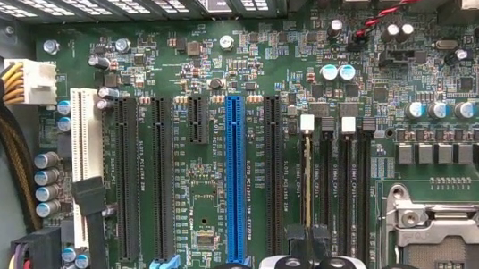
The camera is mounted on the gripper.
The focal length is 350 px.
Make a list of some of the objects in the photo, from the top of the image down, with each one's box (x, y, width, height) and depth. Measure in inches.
black cable connector: [347, 30, 22, 23], 7.1 in
white power connector: [4, 59, 52, 46], 7.3 in

